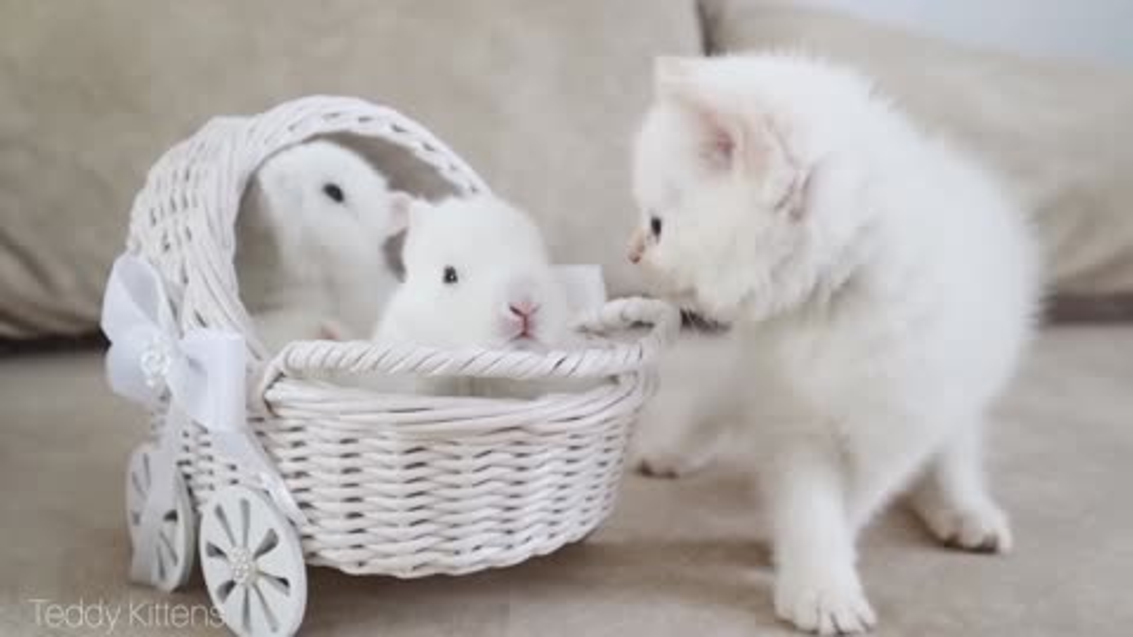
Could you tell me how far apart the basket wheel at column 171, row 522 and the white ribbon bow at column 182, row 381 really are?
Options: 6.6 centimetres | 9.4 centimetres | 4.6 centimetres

6.6 centimetres

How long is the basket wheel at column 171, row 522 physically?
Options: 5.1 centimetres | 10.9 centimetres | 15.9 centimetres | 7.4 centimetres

5.1 centimetres

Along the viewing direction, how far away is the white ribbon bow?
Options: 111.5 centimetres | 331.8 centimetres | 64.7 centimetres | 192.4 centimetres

64.7 centimetres

